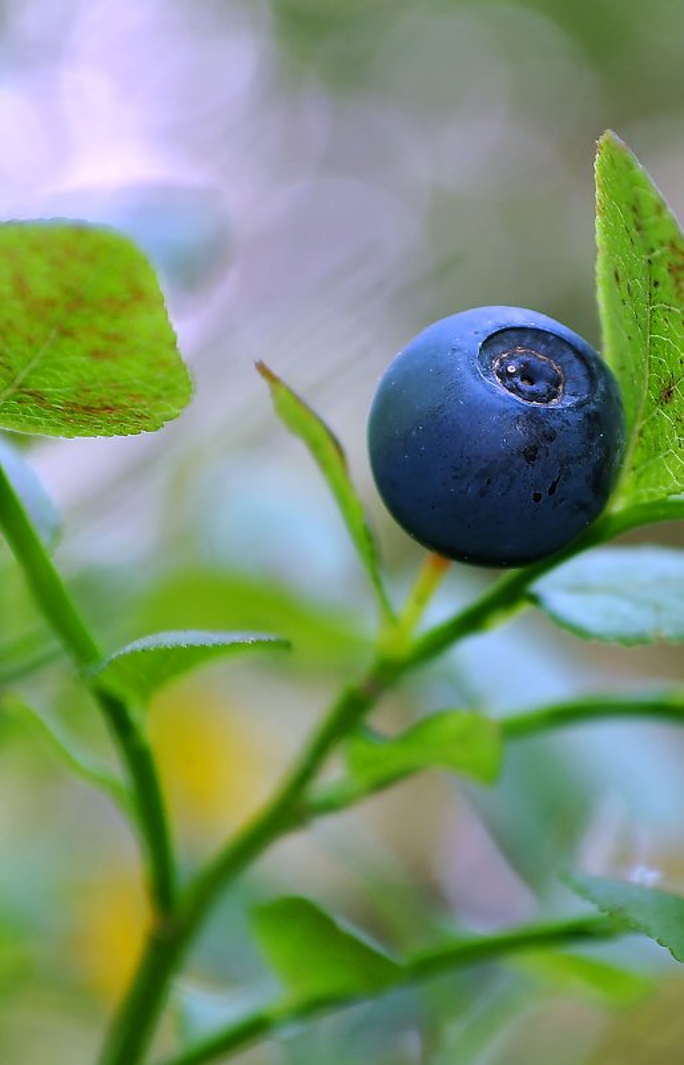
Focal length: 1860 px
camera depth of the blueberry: 0.05 meters.
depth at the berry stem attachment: 0.06 meters.
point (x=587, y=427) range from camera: 0.05 meters.
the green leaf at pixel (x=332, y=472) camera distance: 0.06 meters.
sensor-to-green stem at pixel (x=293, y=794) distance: 0.06 meters.
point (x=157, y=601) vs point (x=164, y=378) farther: Point (x=157, y=601).
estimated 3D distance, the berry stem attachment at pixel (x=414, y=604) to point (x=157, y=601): 0.03 meters.
